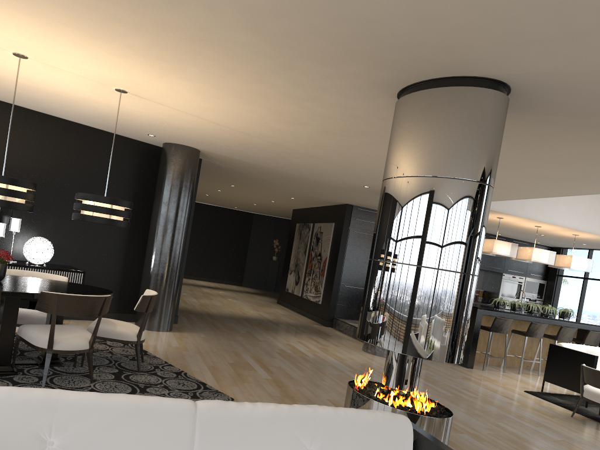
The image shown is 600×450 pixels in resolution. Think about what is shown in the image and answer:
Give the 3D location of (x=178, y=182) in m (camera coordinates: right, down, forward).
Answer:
(-1.76, -0.61, 7.58)

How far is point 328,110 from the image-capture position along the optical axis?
4.70 meters

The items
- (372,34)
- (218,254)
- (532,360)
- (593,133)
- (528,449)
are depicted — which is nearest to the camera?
(372,34)

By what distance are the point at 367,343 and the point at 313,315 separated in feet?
11.4

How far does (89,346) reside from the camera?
447 cm

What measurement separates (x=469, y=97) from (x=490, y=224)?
8.06 meters

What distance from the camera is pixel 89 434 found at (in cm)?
174

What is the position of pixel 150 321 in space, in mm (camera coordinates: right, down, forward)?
(-2171, 1404, 7443)

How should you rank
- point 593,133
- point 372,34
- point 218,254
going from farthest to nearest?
point 218,254
point 593,133
point 372,34

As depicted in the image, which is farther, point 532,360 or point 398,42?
point 532,360

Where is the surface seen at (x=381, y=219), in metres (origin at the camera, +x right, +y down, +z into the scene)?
(0.59, -0.04, 3.77)

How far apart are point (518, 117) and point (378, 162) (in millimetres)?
2598

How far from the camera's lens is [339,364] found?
285 inches

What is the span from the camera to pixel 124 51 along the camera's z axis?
4.09m

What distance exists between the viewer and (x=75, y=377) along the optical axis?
15.0ft

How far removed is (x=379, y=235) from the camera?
3744mm

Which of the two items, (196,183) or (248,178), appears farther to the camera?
(248,178)

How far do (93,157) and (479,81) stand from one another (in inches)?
225

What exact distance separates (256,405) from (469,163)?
2.14 m

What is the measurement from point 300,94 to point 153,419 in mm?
3167

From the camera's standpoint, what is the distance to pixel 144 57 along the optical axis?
13.5 ft

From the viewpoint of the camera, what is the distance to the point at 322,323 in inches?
449

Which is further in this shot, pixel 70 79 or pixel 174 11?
pixel 70 79
